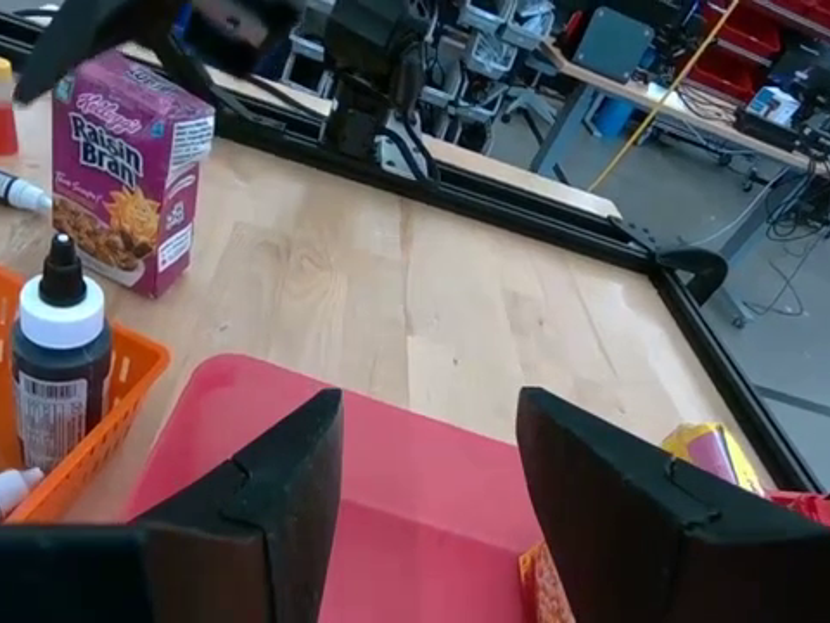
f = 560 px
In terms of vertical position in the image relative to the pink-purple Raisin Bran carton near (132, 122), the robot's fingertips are further down.
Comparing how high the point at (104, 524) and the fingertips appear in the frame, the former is lower.
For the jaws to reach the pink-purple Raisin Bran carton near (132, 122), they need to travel 13 centimetres to the left, 5 centimetres up and 20 centimetres forward.
